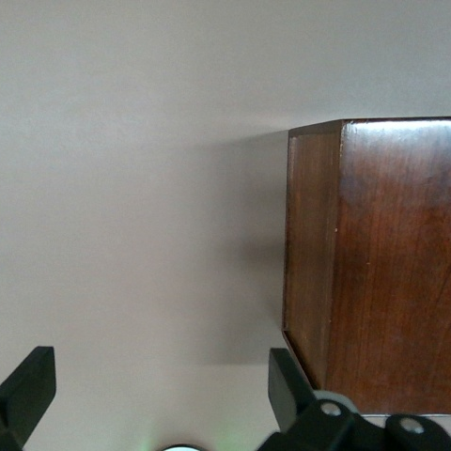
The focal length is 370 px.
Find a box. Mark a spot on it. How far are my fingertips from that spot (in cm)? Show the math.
Where the fingertips would meet: pixel (161, 367), depth ≈ 16.4 cm
Box: pixel (388, 264), depth ≈ 39.0 cm
Forward = object depth - fingertip depth = 39.0 - 16.4 = 22.6 cm
Right of the fingertips ≈ 23.0 cm
Down from the fingertips ≈ -2.5 cm
Total distance = √(forward² + right² + down²) = √(22.6² + 23.0² + (-2.5)²) = 32.3 cm
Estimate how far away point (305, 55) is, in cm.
54.5
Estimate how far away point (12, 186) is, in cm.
59.8
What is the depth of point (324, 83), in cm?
55.3
